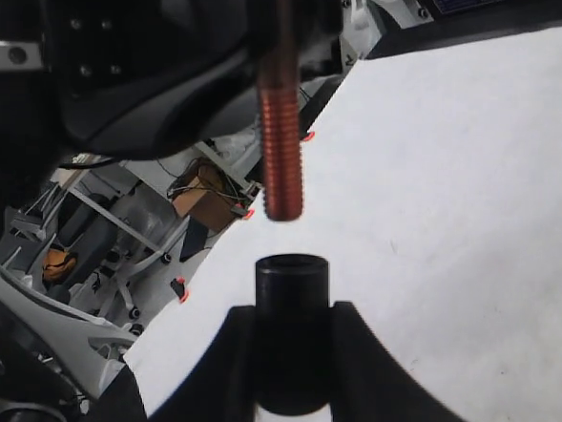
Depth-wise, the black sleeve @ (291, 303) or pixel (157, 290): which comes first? black sleeve @ (291, 303)
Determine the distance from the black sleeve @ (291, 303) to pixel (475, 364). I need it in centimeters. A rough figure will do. 27
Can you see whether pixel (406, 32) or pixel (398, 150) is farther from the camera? pixel (406, 32)
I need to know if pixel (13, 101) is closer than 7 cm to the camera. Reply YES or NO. NO
